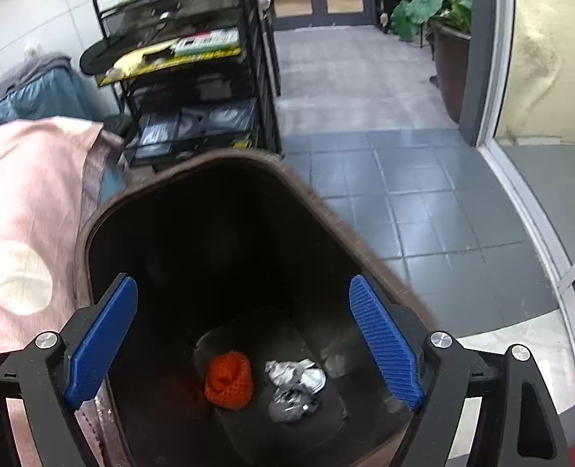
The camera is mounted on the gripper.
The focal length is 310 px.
Does the photo show a potted plant? Return JSON.
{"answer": true}
